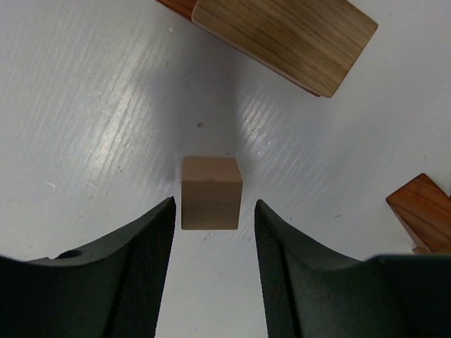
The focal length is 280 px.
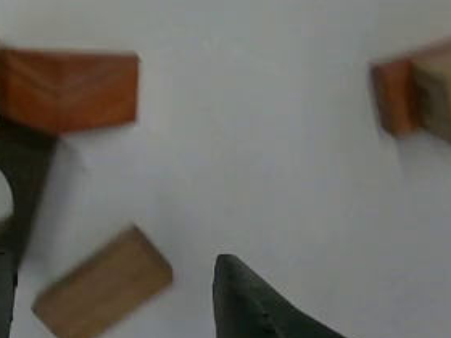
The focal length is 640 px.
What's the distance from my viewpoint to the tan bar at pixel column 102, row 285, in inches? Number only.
11.0
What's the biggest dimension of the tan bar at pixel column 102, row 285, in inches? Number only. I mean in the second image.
2.4
